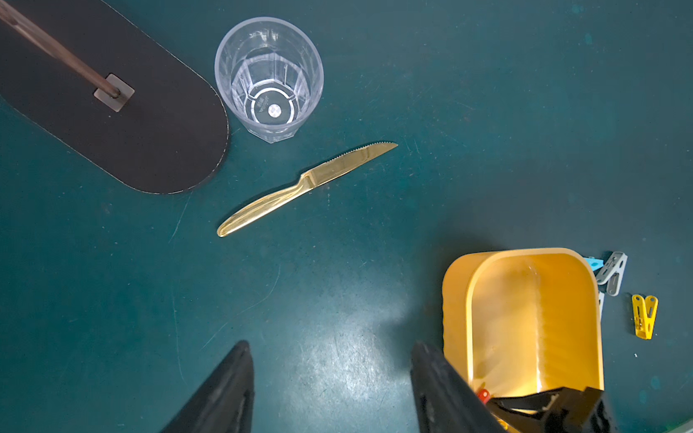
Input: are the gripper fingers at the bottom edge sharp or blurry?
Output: blurry
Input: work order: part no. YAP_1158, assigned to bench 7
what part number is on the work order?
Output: YAP_1158
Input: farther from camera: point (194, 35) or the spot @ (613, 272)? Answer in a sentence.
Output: The spot @ (613, 272) is the farther one.
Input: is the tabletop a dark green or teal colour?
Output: yes, the surface is a dark teal green.
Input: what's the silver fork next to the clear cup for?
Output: there's no silver fork there, it's a gold-coloured knife.
